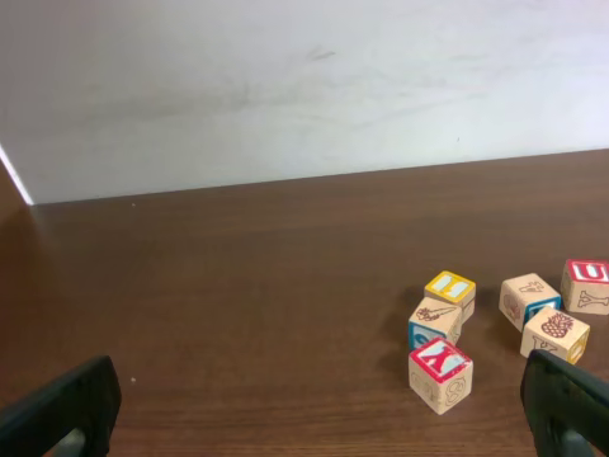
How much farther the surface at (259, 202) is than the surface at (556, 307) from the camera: 292 mm.
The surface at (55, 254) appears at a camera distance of 546 mm.
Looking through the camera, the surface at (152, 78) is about 589 mm away.
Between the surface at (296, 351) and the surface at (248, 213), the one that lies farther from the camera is the surface at (248, 213).
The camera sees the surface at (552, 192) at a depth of 488 mm.
